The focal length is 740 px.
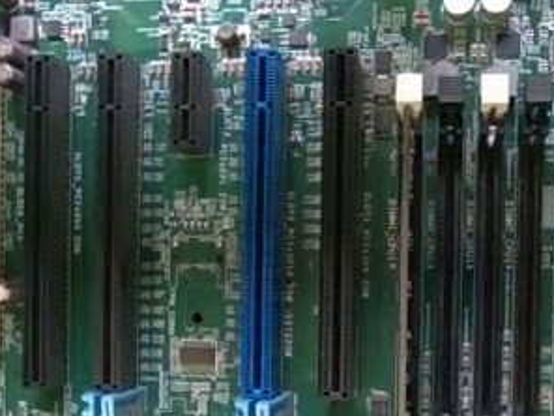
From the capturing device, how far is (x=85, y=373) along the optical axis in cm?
20.9

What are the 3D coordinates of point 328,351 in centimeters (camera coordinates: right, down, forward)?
(1.3, 3.7, 18.7)

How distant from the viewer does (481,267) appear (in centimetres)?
18.6

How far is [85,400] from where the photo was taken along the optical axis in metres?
0.191

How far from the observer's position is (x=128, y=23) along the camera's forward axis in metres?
0.218

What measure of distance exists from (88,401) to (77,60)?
95 millimetres

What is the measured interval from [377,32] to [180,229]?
0.075 meters

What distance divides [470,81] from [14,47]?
0.401 feet

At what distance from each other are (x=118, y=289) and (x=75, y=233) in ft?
0.076

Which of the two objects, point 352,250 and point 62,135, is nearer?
point 352,250

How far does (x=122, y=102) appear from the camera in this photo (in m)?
0.206

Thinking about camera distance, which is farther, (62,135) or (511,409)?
(62,135)

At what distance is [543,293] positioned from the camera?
0.185 meters

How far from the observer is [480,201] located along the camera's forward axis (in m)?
0.188

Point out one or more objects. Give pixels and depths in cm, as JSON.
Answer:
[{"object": "motherboard", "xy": [204, 280], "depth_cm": 20.5}]

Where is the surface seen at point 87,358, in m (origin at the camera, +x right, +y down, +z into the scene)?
(-0.053, 0.043, 0.209)

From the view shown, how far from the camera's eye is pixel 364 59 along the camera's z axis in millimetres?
203
